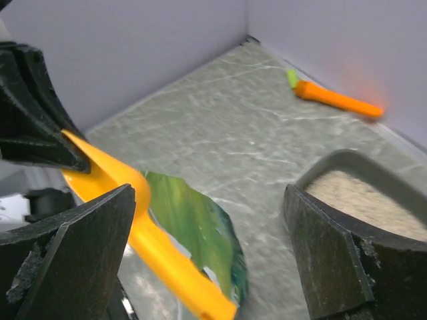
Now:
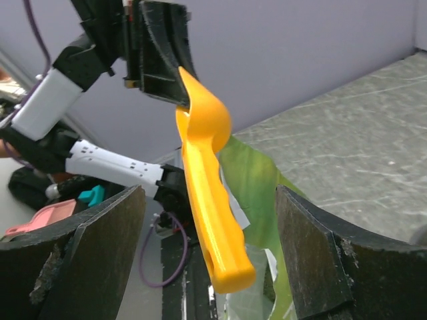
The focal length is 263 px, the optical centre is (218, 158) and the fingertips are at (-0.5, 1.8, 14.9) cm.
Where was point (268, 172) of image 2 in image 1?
[183, 193]
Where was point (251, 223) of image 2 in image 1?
[191, 253]
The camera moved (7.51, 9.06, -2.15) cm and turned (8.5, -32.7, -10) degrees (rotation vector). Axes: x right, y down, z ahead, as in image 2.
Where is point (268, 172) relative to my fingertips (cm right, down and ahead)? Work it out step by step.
Match in image 1: (183, 193)
Lens distortion: small
Corrected for the turn = (183, 193) rotated by (-8.5, 32.7, 10) degrees = (332, 247)
Disparity in y = 247 − 172 = 75 px
Pixels from centre = 247 − 158 = 89 px
Depth = (focal length × move down − pixels from centre × move ahead) ÷ disparity = (263 × 9.06 − 89 × (-2.15)) ÷ 75 = (2382.78 − (-191.35)) ÷ 75 = 2574.13 ÷ 75 = 34.3 cm
Right of the camera = (x − centre x) × depth ÷ focal length = (268 − 218) × 34.3 ÷ 263 = 6.5 cm
Down from the camera = (y − centre y) × depth ÷ focal length = (172 − 158) × 34.3 ÷ 263 = 1.8 cm
Offset = (right, down, depth) − fingertips = (6.5, 1.8, 34.3) − (-0.5, 1.8, 14.9) = (7.0, 0.0, 19.4) cm
Between the fingers? no
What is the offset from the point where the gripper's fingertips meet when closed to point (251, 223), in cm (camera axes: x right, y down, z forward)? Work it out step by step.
Match in image 1: (191, 253)
Lens distortion: small
Corrected for the turn = (191, 253) rotated by (-8.5, 32.7, 10) degrees = (330, 320)
Disparity in y = 320 − 223 = 97 px
Pixels from centre = 320 − 158 = 162 px
Depth = (focal length × move down − pixels from centre × move ahead) ÷ disparity = (263 × 9.06 − 162 × (-2.15)) ÷ 97 = (2382.78 − (-348.3)) ÷ 97 = 2731.08 ÷ 97 = 28.2 cm
Right of the camera = (x − centre x) × depth ÷ focal length = (251 − 218) × 28.2 ÷ 263 = 3.5 cm
Down from the camera = (y − centre y) × depth ÷ focal length = (223 − 158) × 28.2 ÷ 263 = 7.0 cm
Offset = (right, down, depth) − fingertips = (3.5, 7.0, 28.2) − (-0.5, 1.8, 14.9) = (4.0, 5.2, 13.3) cm
Between the fingers? no
